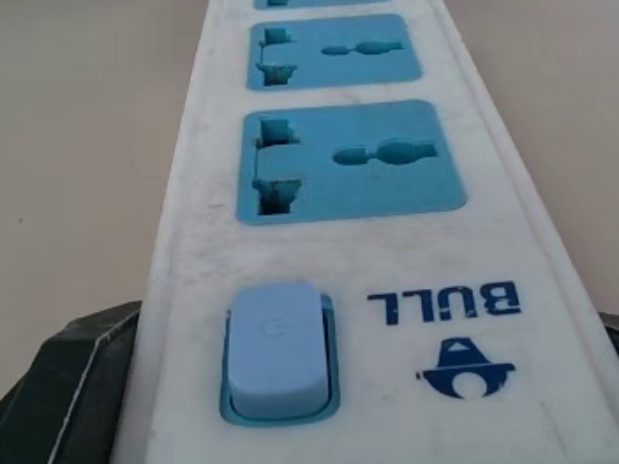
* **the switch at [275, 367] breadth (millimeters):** 10
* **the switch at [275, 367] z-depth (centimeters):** 7.1
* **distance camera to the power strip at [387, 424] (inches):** 2.7
